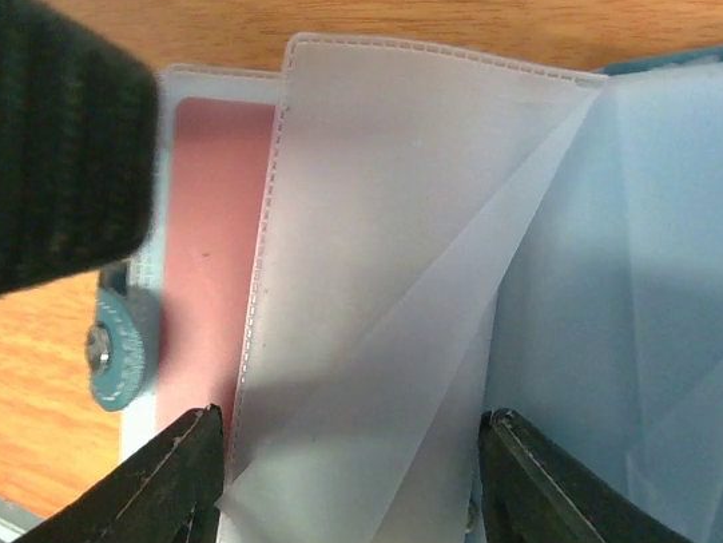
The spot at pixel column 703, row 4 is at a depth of 95 mm.
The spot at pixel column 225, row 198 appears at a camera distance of 100 mm.
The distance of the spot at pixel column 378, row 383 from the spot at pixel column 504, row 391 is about 25 mm.
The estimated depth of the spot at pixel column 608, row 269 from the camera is 97 mm.
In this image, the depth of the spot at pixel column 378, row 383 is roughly 97 mm.
